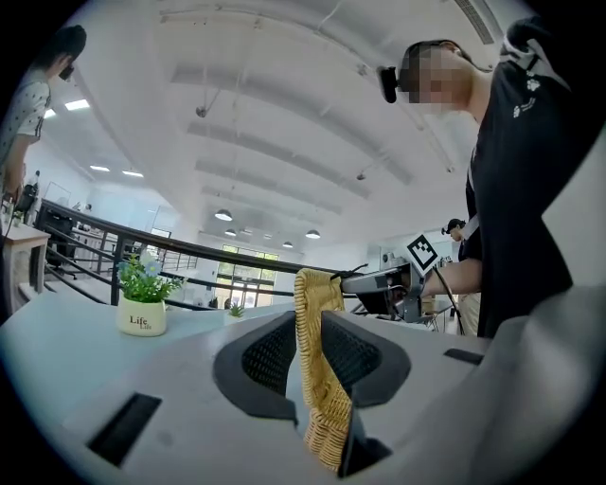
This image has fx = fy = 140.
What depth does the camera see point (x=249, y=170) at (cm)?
It's 384.6 cm away.
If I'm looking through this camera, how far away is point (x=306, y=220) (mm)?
6046 mm.
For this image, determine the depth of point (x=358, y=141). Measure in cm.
Around 250.0 cm.
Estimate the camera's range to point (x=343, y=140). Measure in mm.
I'd say 2658 mm.
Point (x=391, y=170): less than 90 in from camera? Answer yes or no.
no
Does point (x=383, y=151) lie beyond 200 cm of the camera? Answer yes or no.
yes
